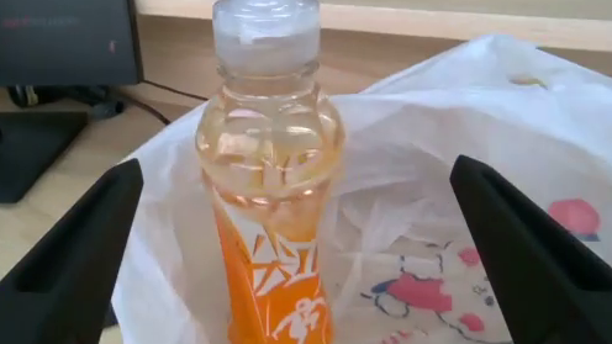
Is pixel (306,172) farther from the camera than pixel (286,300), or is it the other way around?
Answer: Pixel (286,300).
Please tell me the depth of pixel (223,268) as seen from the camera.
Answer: 0.215 m.
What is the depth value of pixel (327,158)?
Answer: 0.164 m.
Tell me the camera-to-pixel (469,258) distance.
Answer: 0.336 m.
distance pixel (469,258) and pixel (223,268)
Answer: 0.213 m.
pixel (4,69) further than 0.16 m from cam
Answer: Yes.
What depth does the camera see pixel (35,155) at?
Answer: 0.439 m.
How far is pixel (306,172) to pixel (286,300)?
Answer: 0.077 m.
